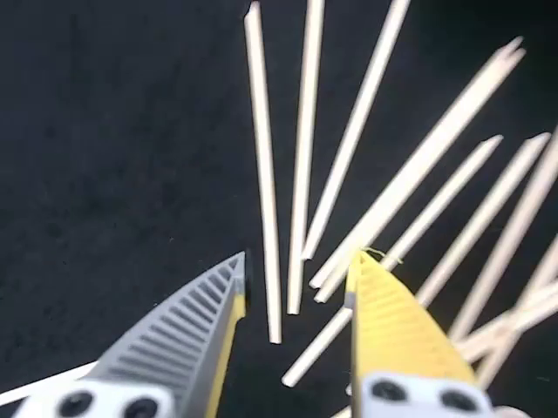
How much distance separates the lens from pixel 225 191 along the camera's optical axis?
23.0 cm

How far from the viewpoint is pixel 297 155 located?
0.770 ft

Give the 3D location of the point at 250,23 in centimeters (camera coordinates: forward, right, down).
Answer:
(23.3, -1.1, -10.6)

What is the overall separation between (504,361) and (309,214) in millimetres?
151

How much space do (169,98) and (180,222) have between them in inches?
2.82

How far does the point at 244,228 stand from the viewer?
0.756 ft

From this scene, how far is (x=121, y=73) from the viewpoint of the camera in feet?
0.745

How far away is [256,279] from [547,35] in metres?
0.238

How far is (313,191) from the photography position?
235 mm

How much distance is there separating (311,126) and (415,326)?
16.0 centimetres

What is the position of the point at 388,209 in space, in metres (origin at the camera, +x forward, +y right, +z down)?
(0.237, 0.071, 0.003)

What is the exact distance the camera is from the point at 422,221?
0.238m

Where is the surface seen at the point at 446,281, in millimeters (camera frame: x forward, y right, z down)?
(240, 107, 47)

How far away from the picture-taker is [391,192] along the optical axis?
238 millimetres

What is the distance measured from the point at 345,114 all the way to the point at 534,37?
13.1 centimetres

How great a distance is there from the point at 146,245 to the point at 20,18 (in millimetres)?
146

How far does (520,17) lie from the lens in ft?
0.813

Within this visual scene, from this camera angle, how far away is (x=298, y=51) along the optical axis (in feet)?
0.776
